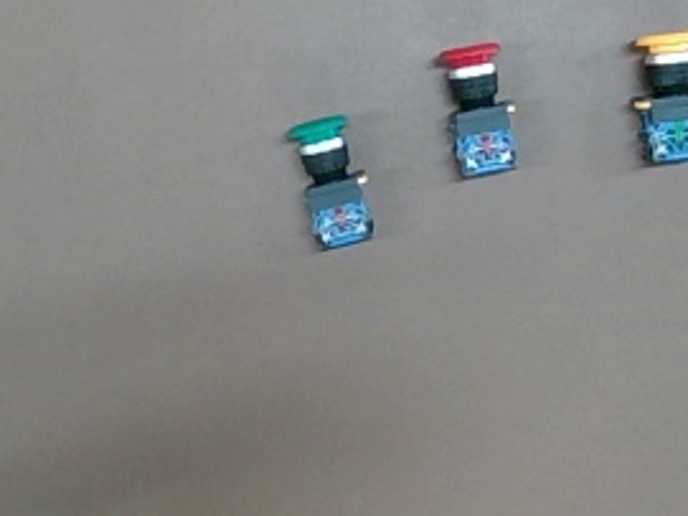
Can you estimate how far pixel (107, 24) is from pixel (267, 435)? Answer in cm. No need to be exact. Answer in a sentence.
It's about 28 centimetres.

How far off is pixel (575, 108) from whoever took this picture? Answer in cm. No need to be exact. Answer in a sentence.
I'd say 62 centimetres.

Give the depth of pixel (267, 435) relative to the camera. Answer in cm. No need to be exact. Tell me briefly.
Around 65 centimetres.

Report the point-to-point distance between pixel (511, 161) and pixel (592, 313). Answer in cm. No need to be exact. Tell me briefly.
Looks like 12 centimetres.

